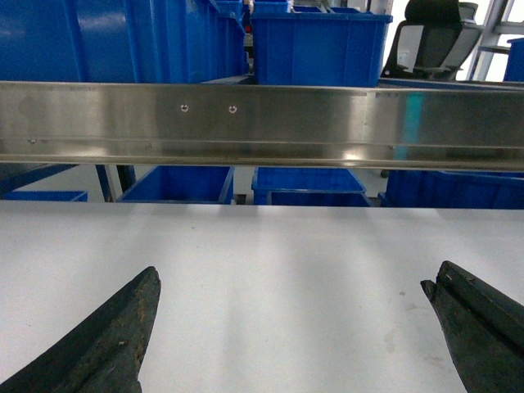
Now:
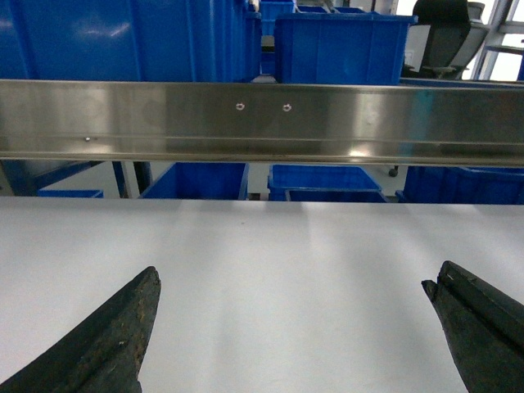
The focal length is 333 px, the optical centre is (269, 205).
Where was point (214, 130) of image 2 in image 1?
[160, 132]
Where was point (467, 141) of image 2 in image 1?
[423, 143]
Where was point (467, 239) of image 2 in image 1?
[425, 245]
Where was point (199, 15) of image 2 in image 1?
[138, 14]
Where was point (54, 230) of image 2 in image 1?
out of view
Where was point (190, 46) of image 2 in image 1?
[130, 46]
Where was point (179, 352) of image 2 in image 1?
hidden
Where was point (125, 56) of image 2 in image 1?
[65, 57]
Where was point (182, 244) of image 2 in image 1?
[127, 249]
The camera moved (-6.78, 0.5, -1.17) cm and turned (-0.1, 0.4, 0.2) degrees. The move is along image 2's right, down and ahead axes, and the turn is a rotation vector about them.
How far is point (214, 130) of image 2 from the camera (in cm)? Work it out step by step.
Match in image 1: (160, 132)
Lens distortion: small
Corrected for the turn = (160, 132) rotated by (0.1, -0.4, -0.2) degrees = (157, 132)
Disparity in x = 157 − 214 = -57 px
Pixels from centre = 157 − 269 = -112 px
Depth = (focal length × move right − pixels from centre × move ahead) / disparity = (333 × (-6.78) − (-112) × (-1.17)) / (-57) = (-2257.74 − 131.04) / (-57) = -2388.78 / (-57) = 41.9 cm
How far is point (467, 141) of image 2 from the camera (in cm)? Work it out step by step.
Match in image 1: (423, 143)
Lens distortion: small
Corrected for the turn = (423, 143) rotated by (0.1, -0.4, -0.2) degrees = (420, 142)
Disparity in x = 420 − 467 = -47 px
Pixels from centre = 420 − 269 = 151 px
Depth = (focal length × move right − pixels from centre × move ahead) / disparity = (333 × (-6.78) − 151 × (-1.17)) / (-47) = (-2257.74 − (-176.67)) / (-47) = -2081.07 / (-47) = 44.3 cm
